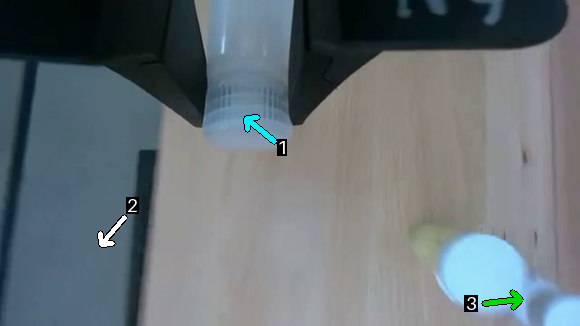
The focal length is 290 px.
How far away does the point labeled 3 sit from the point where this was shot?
About 223 millimetres from the camera.
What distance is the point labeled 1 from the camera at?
About 88 millimetres.
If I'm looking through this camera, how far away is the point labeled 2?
Depth: 1204 millimetres.
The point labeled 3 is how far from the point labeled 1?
That's roughly 263 millimetres.
